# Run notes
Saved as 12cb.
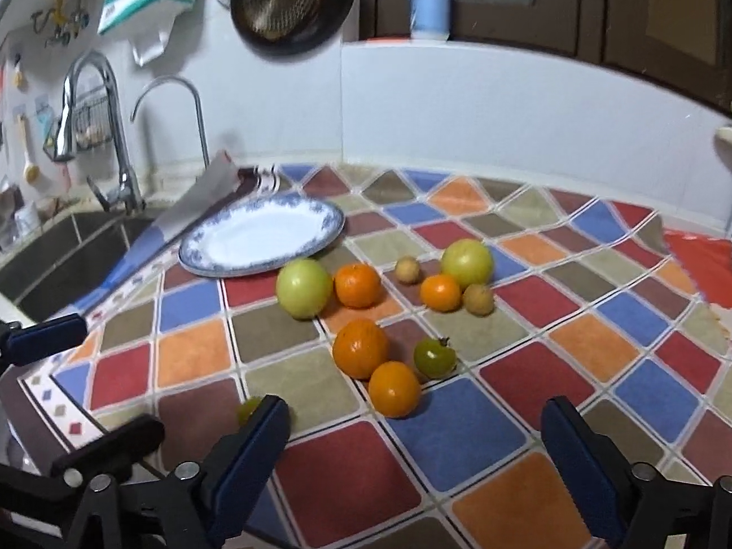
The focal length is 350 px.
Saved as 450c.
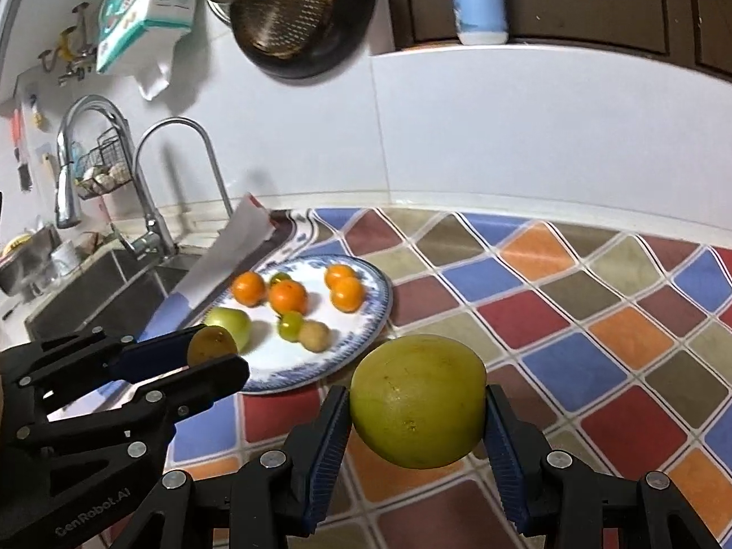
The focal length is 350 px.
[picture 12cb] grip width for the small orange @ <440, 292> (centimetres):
3.7
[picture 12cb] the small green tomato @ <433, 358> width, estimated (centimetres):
3.1
